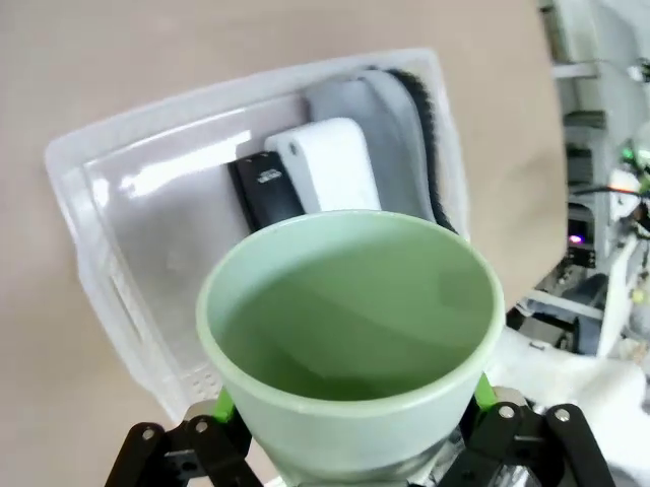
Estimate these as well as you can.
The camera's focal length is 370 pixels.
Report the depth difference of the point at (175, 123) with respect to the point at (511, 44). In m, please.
-0.198 m

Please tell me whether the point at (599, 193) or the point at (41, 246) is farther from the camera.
the point at (599, 193)

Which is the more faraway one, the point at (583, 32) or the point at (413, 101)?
the point at (583, 32)

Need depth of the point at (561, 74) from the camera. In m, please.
1.257 m

